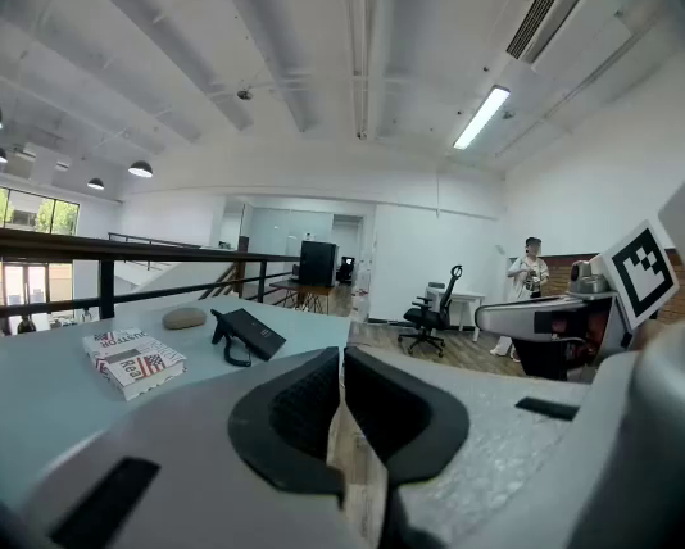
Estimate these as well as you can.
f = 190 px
Prompt: Which of the spot at pixel 366,302 and the spot at pixel 376,336 is at the front, depth-wise?
Response: It's the spot at pixel 376,336.

Prompt: Which of the spot at pixel 316,131 and the spot at pixel 423,339 is at the front, depth-wise?
Response: It's the spot at pixel 423,339.

Prompt: What's the distance to the spot at pixel 484,155 from the camera position, in meters?
Response: 2.90m or so.

Prompt: Determine the distance from the spot at pixel 184,118 to the spot at pixel 376,336. I need it in meters.
Response: Roughly 5.78m in a straight line.

Prompt: please estimate depth for the spot at pixel 184,118
I need it in meters.
Response: Estimated at 2.67m.

Prompt: Estimate, in the real 3D scene, the distance from the spot at pixel 423,339 to the spot at pixel 366,302. I need it in meters.
Response: ~1.20m

Prompt: If I drew a straight line from the spot at pixel 484,155 to the spot at pixel 316,131, how long would it be, in meters?
Response: About 3.44m apart.

